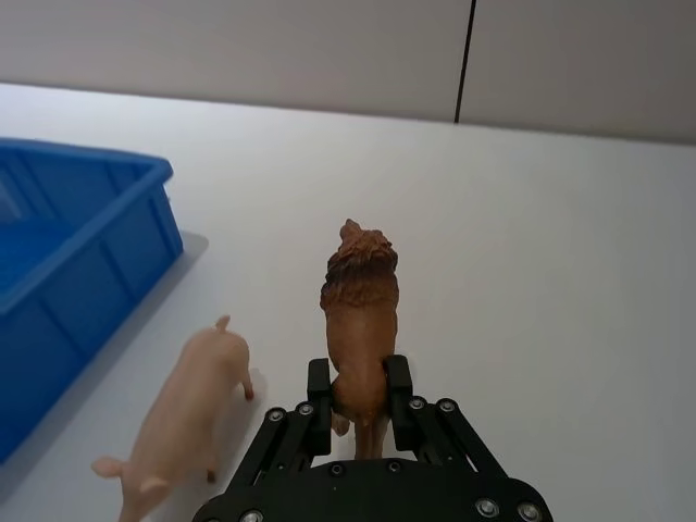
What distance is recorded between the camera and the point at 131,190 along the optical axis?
10.20 inches

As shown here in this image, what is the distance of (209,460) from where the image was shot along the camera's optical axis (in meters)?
0.18

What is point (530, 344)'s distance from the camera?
25.6 cm

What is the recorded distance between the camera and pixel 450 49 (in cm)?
43.2

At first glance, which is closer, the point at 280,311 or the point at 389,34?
the point at 280,311

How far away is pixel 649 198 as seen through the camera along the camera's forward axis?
1.173ft

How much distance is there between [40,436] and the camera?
21.8 cm

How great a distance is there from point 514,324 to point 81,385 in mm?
259

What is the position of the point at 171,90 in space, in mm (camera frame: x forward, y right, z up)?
(547, -225, 220)

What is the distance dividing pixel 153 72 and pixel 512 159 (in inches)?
17.51

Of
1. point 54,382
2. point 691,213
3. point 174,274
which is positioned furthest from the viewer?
point 691,213

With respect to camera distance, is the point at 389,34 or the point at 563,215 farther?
the point at 389,34

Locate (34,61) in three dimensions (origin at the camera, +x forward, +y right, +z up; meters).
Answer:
(0.569, -0.418, 0.269)

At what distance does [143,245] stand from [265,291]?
84 mm

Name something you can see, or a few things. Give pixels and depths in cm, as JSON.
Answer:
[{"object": "brown lion doll", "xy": [361, 291], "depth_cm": 16.9}, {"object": "pink pig doll", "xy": [186, 430], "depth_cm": 16.6}, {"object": "blue box", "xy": [88, 250], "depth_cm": 22.9}]

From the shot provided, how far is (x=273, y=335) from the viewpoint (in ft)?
0.88

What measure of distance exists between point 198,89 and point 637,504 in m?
0.57

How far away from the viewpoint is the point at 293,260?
0.32m
